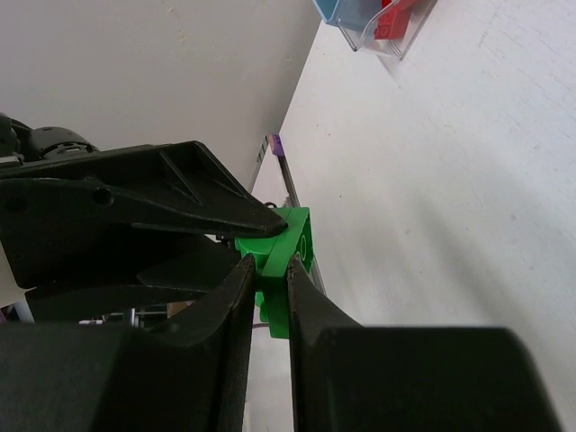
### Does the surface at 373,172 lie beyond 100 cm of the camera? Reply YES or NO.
NO

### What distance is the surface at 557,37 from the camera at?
In camera coordinates, the surface at 557,37 has a depth of 25.4 cm.

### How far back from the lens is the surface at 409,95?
The photo places the surface at 409,95 at a depth of 39.9 cm.

